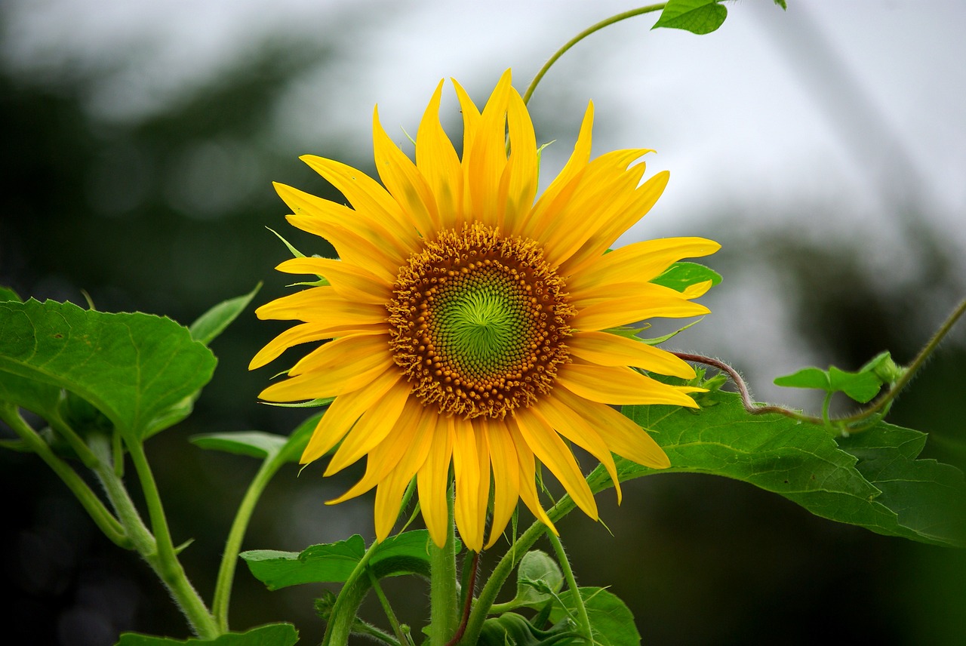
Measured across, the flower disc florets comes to 6.3 centimeters.
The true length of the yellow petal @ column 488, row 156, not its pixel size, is 4.9 centimeters.
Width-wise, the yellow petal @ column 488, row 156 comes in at 1.4 centimeters.
